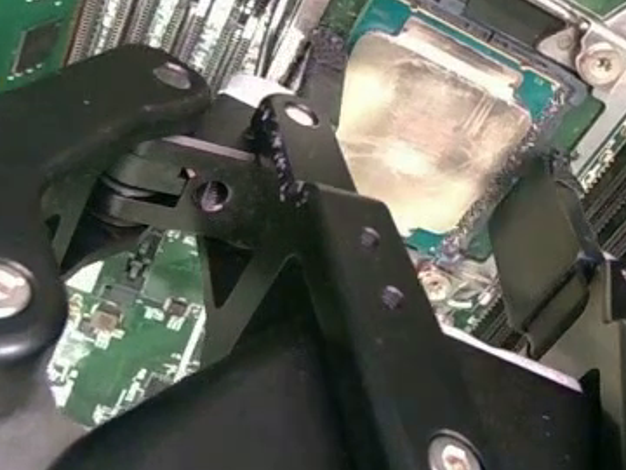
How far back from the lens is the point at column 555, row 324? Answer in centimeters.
11.6 centimeters
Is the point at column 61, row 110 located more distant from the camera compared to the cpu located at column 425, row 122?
No
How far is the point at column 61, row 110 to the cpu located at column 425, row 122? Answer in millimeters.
78 millimeters
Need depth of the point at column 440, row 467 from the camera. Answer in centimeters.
6.2 centimeters
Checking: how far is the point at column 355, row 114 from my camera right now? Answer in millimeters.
142 millimeters
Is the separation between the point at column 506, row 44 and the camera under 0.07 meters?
No
